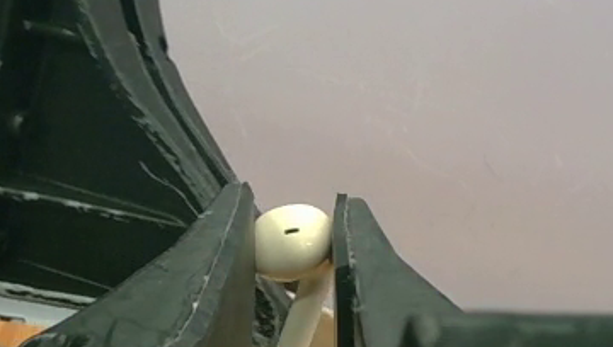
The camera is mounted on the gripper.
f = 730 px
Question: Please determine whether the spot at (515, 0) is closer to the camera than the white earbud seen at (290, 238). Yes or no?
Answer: no

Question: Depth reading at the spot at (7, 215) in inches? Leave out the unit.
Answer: 7.0

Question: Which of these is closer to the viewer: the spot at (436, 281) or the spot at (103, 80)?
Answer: spot at (103, 80)

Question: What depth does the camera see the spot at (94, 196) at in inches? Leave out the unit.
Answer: 6.9

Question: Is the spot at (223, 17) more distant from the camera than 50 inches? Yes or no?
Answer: no

